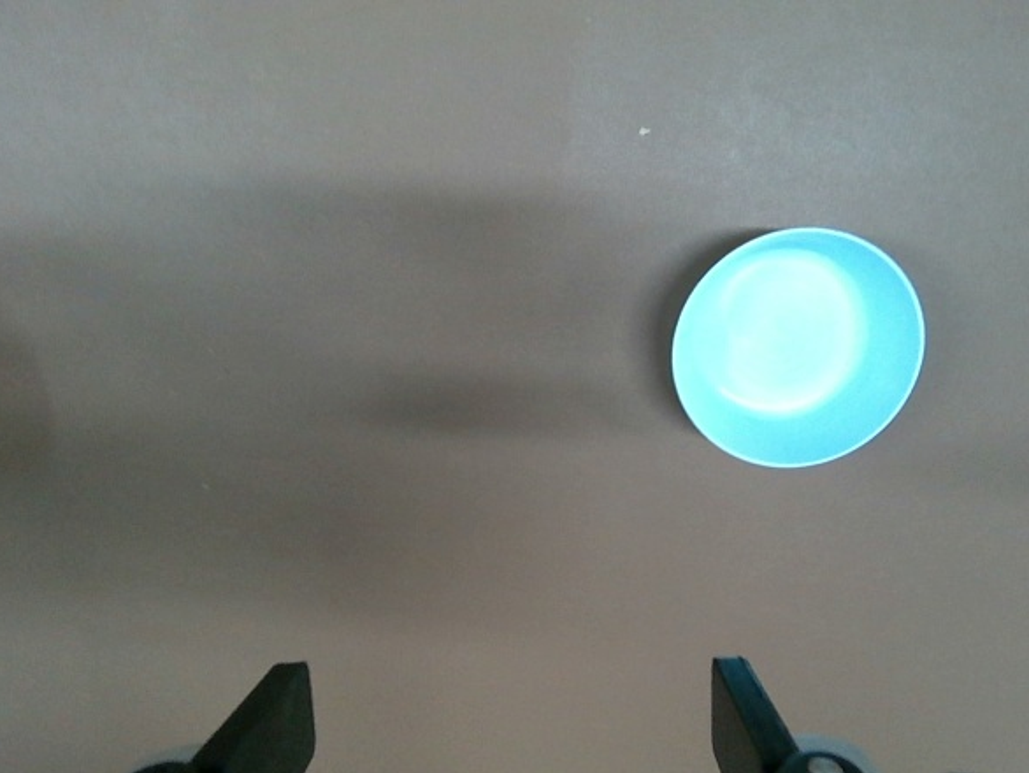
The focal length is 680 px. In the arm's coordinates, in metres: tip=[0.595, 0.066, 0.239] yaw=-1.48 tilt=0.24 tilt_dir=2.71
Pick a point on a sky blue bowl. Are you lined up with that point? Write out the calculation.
Sky blue bowl: pixel (799, 348)
Going straight down, the gripper lands at: (584, 397)
Error right in the picture: about 0.115 m
Error up in the picture: about 0.031 m
Picture right, in the arm's axes = (cos(yaw), sin(yaw)) = (cos(-1.48), sin(-1.48)) = (0.091, -0.996)
Picture up, in the arm's axes = (-sin(yaw), cos(yaw)) = (0.996, 0.091)
Move = error right * picture right + error up * picture up = 0.115 * (0.091, -0.996) + 0.031 * (0.996, 0.091) = (0.041, -0.112) m
Goal = tip + move = (0.595, 0.066) + (0.041, -0.112) = (0.636, -0.046) m
Distance to move = sqrt(0.041^2 + (-0.112)^2) = 0.119 m
Lined up (within 0.02 m)? 0.119 >= 0.02, so no
